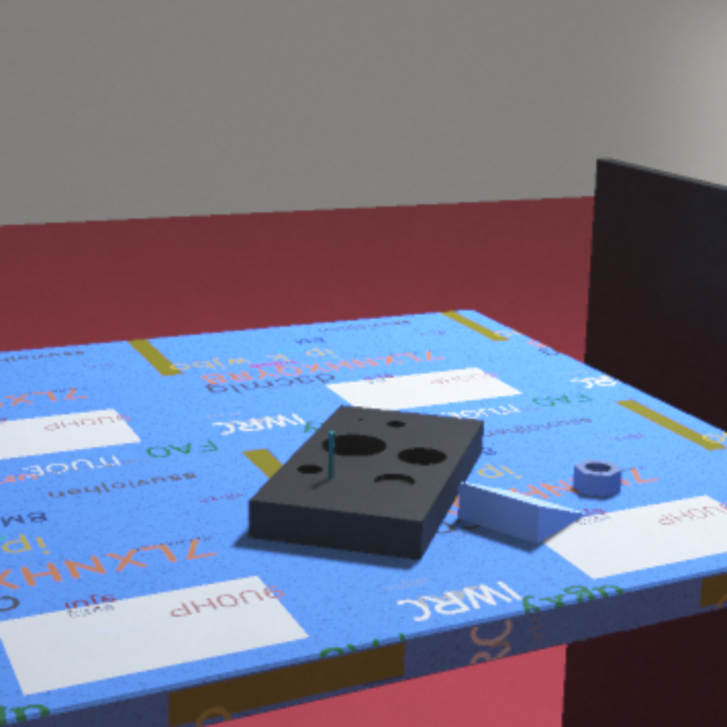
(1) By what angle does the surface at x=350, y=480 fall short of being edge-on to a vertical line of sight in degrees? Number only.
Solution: 90
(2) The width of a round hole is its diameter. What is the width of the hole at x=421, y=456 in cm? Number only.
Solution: 4
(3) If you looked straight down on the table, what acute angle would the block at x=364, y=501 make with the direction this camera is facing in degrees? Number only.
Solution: 15
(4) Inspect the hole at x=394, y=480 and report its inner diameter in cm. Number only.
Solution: 3
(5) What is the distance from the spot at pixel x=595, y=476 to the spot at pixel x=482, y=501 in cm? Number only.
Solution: 11
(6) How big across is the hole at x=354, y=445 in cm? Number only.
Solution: 5
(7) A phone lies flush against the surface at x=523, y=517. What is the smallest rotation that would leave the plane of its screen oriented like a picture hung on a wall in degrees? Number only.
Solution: 0
